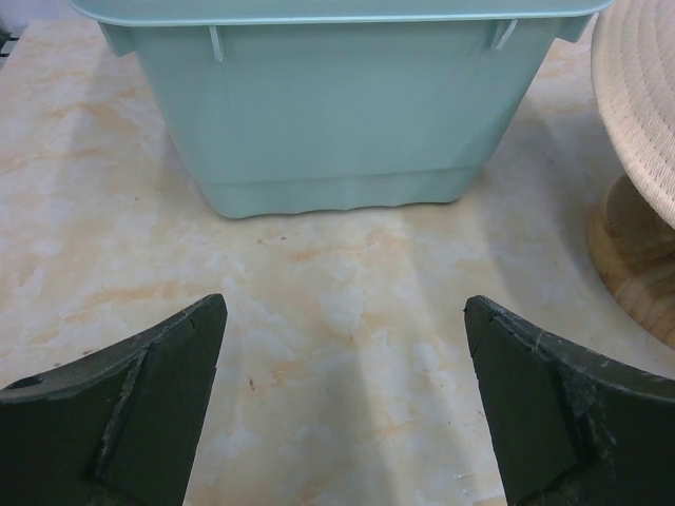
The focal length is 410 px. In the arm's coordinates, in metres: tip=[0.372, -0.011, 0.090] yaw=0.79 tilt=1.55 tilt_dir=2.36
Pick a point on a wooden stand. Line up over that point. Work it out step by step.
Wooden stand: pixel (631, 242)
Going straight down, the gripper lands at: (344, 384)
Gap right in the image ≈ 0.169 m
Gap up in the image ≈ 0.081 m
Image right, in the arm's axes = (cos(yaw), sin(yaw)) = (cos(0.79), sin(0.79)) = (0.704, 0.710)
Image up, in the arm's axes = (-sin(yaw), cos(yaw)) = (-0.710, 0.704)
Move = gap right × image right + gap up × image up = 0.169 × (0.704, 0.710) + 0.081 × (-0.710, 0.704) = (0.061, 0.177) m
Target = tip + move = (0.372, -0.011) + (0.061, 0.177) = (0.433, 0.166) m
Length of the move = √(0.061² + 0.177²) = 0.187 m
Lined up already (within 0.02 m)? 0.187 ≥ 0.02, so no
